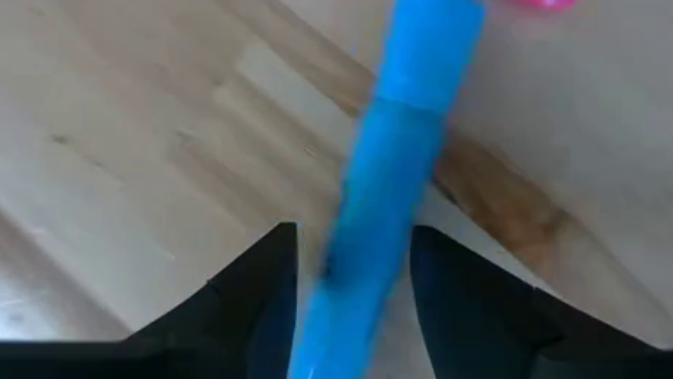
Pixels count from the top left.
Now find how far the point at <22, 168> is from the point at <526, 100>. Use cm. Leave out the unit.

13.9

Which sits further from the lens, the point at <22, 168> or the point at <363, 254>?

point at <22, 168>

Estimate depth: the point at <606, 187>. Use cm. Leave out the unit.

10.8

Tell me the distance between the camera and the point at <140, 5>. Use cm. Leave out the unit.

12.0

The point at <322, 103> is how far from the camera, in cm? Leave out the unit.

11.6

